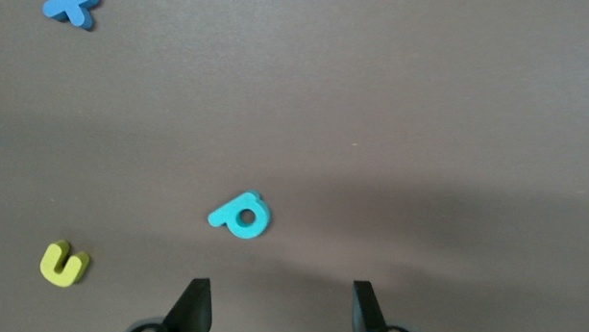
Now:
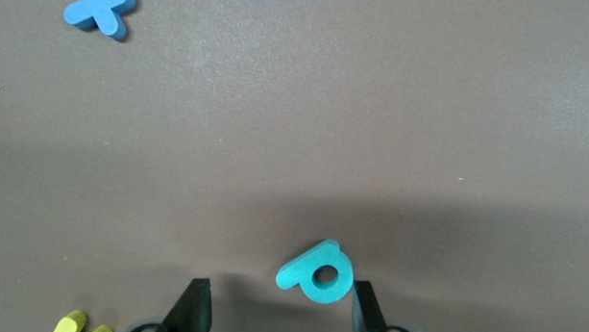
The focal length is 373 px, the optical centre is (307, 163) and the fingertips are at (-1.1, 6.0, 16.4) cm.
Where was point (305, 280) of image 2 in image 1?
[230, 220]
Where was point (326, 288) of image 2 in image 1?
[246, 226]
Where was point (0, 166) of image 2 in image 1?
[0, 127]
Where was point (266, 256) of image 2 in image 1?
[202, 202]
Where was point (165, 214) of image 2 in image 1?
[127, 167]
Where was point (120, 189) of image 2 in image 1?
[92, 147]
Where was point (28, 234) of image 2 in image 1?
[23, 181]
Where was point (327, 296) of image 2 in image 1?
[247, 233]
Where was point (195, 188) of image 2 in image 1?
[149, 147]
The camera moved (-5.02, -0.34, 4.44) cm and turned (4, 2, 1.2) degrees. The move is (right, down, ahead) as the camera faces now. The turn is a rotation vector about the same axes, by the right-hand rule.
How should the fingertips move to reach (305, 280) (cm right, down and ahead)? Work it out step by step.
In image 1: (230, 220)
Lens distortion: small
Corrected for the turn = (230, 220) rotated by (-4, -2, -1.2) degrees = (217, 249)
Disparity in x = 217 − 305 = -88 px
Pixels from centre = 217 − 307 = -90 px
Depth = (focal length × move right − pixels from centre × move ahead) / disparity = (373 × (-5.02) − (-90) × 4.44) / (-88) = (-1872.46 − (-399.6)) / (-88) = -1472.86 / (-88) = 16.7 cm
Right of the camera = (x − centre x) × depth / focal length = (305 − 307) × 16.7 / 373 = -0.1 cm
Down from the camera = (y − centre y) × depth / focal length = (280 − 163) × 16.7 / 373 = 5.2 cm
From the fingertips = (right, down, depth) − fingertips = (-0.1, 5.2, 16.7) − (-1.1, 6.0, 16.4) = (1.0, -0.8, 0.3) cm
Between the fingers? yes
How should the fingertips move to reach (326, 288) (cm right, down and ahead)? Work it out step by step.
In image 1: (246, 226)
Lens distortion: small
Corrected for the turn = (246, 226) rotated by (-4, -2, -1.2) degrees = (233, 255)
Disparity in x = 233 − 326 = -93 px
Pixels from centre = 233 − 307 = -74 px
Depth = (focal length × move right − pixels from centre × move ahead) / disparity = (373 × (-5.02) − (-74) × 4.44) / (-93) = (-1872.46 − (-328.56)) / (-93) = -1543.9 / (-93) = 16.6 cm
Right of the camera = (x − centre x) × depth / focal length = (326 − 307) × 16.6 / 373 = 0.8 cm
Down from the camera = (y − centre y) × depth / focal length = (288 − 163) × 16.6 / 373 = 5.6 cm
From the fingertips = (right, down, depth) − fingertips = (0.8, 5.6, 16.6) − (-1.1, 6.0, 16.4) = (1.9, -0.4, 0.2) cm
Between the fingers? yes
